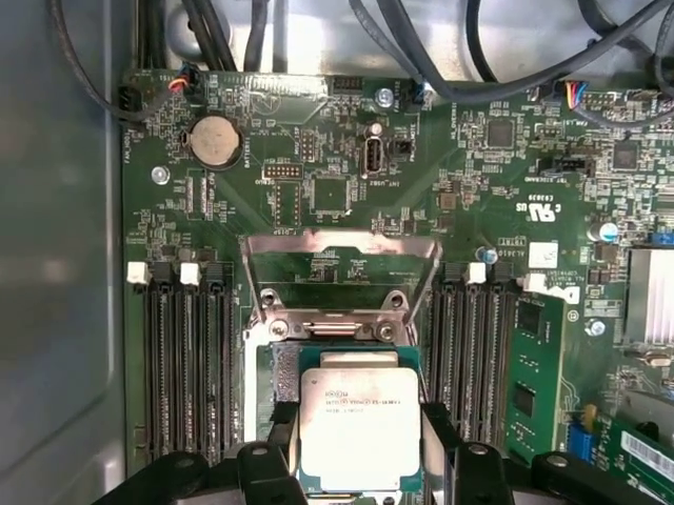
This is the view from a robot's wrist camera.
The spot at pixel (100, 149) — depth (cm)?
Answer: approx. 16.4 centimeters
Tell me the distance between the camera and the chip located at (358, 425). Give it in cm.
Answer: approx. 15.2 centimeters
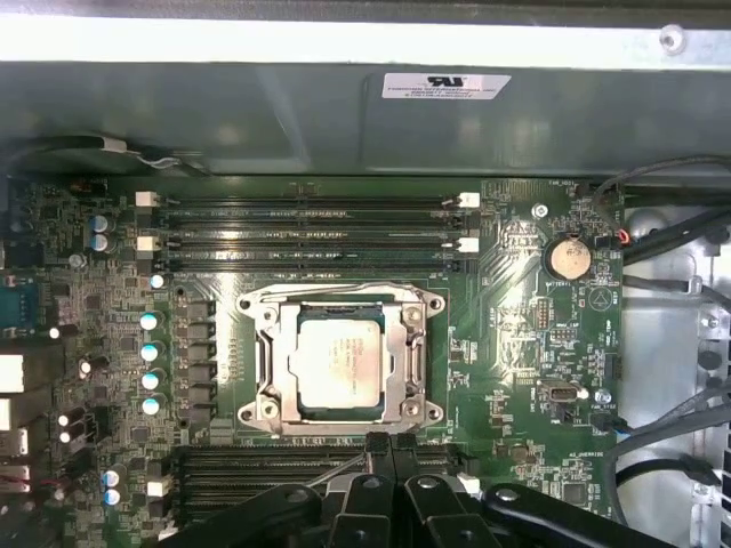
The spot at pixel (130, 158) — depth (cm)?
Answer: approx. 19.6 centimeters
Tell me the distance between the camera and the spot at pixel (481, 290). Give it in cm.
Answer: approx. 22.8 centimeters
